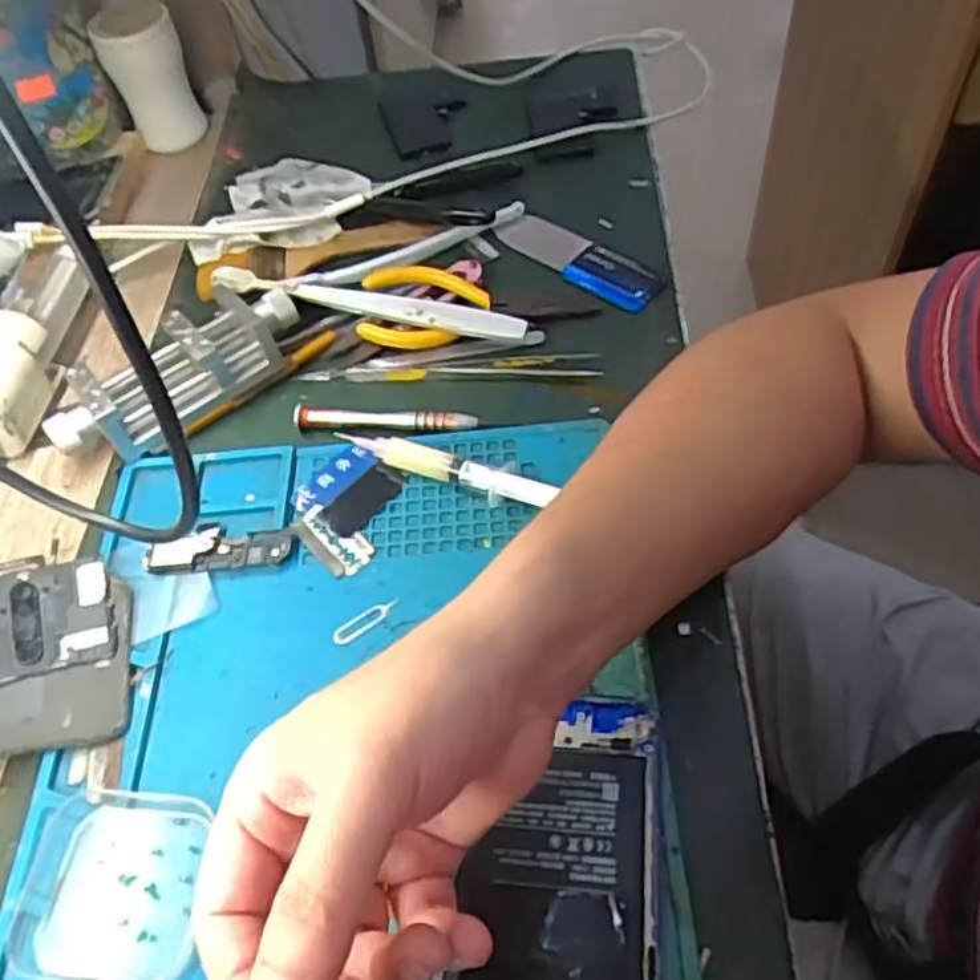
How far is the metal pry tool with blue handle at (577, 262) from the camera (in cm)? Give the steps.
Opposite edges: (496, 226), (648, 304)
Physical size across the view ≈ 10.0 cm
Apparent size = √((648 − 496)² + (304 − 226)²) = 171 px
Focal length ≈ 830 px
Distance = focal length × physical size ÷ apparent size = 830 × 10.0 ÷ 171 = 48.5 cm
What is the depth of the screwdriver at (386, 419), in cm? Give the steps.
Opposite edges: (293, 416), (477, 426)
Physical size across the view ≈ 9.4 cm
Apparent size = √((477 − 293)² + (426 − 416)²) = 184 px
Distance = focal length × physical size ÷ apparent size = 830 × 9.4 ÷ 184 = 42.4 cm
